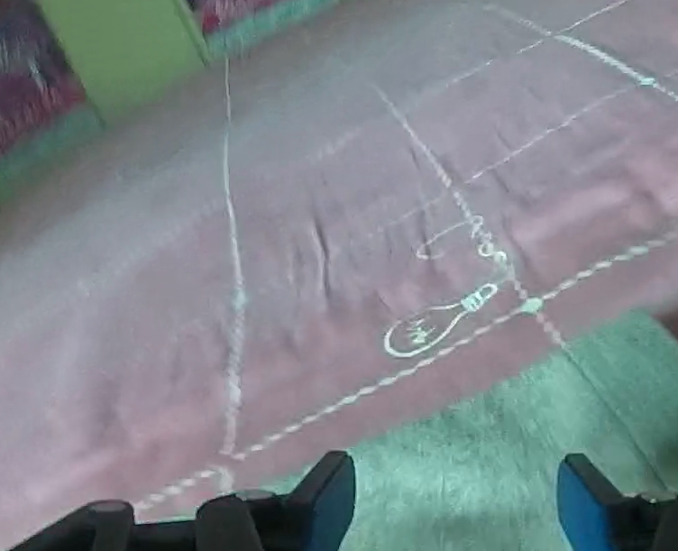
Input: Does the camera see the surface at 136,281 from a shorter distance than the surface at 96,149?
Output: Yes
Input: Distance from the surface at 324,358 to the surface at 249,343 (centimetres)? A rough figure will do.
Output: 6 centimetres
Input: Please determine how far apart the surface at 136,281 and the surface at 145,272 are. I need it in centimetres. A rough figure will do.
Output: 1 centimetre
